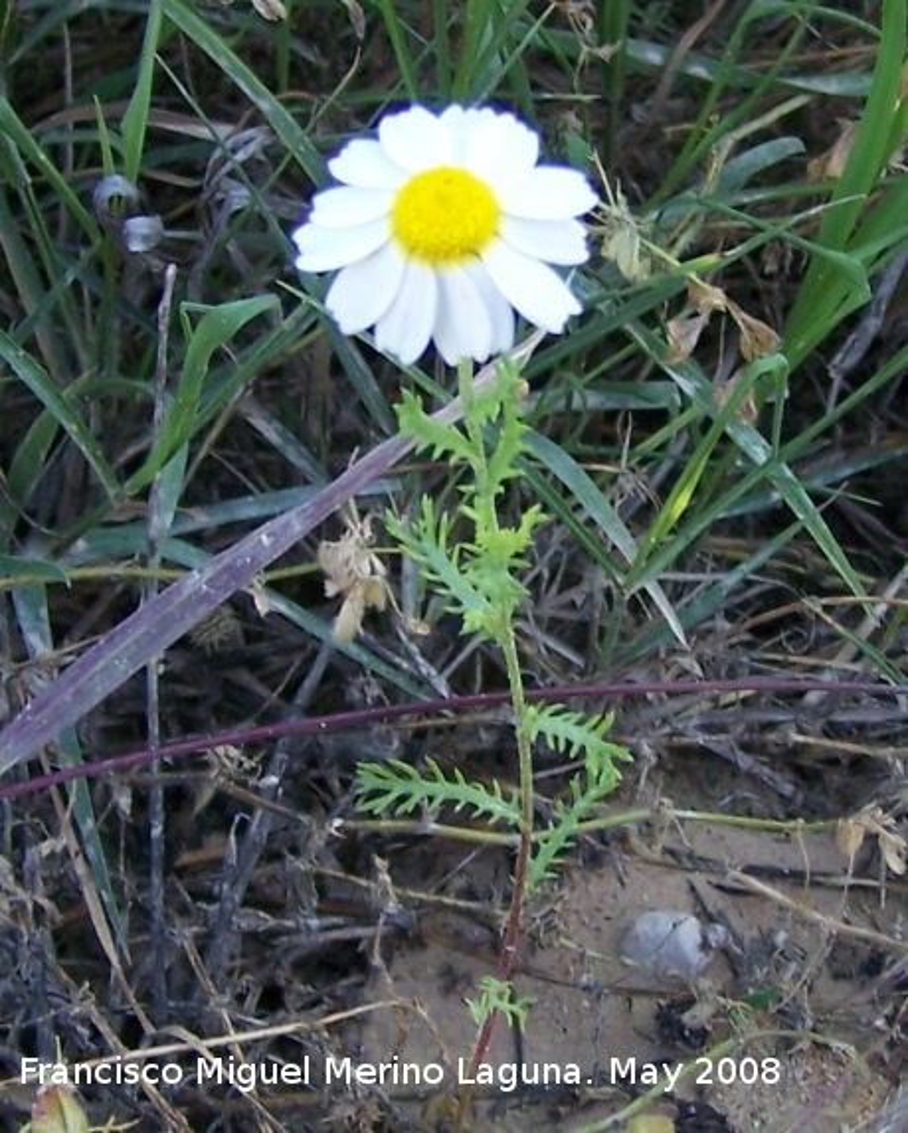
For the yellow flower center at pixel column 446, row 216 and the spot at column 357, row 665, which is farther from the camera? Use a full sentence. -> Given the yellow flower center at pixel column 446, row 216 and the spot at column 357, row 665, the farther one from the lens is the spot at column 357, row 665.
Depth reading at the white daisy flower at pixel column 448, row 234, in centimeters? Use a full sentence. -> Along the camera's viewing axis, the white daisy flower at pixel column 448, row 234 is 22.7 cm out.
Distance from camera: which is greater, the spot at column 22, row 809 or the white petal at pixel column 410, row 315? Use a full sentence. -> Checking the spot at column 22, row 809 against the white petal at pixel column 410, row 315, the farther from the camera turns out to be the spot at column 22, row 809.
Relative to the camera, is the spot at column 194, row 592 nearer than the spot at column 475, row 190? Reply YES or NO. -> NO
